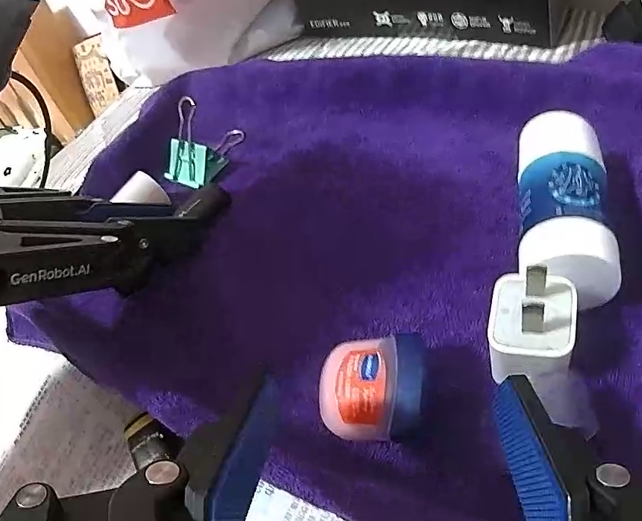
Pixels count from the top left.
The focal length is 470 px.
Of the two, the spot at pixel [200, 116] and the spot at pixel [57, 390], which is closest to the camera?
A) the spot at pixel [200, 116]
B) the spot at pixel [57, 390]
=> B
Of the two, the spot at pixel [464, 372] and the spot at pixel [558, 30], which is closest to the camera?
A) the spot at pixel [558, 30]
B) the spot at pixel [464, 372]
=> B
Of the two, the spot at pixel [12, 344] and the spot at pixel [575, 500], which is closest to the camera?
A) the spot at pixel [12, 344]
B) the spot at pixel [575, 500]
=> B
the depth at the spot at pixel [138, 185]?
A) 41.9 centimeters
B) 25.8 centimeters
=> B
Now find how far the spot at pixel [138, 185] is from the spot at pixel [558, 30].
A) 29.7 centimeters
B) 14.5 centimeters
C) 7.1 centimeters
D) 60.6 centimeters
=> A
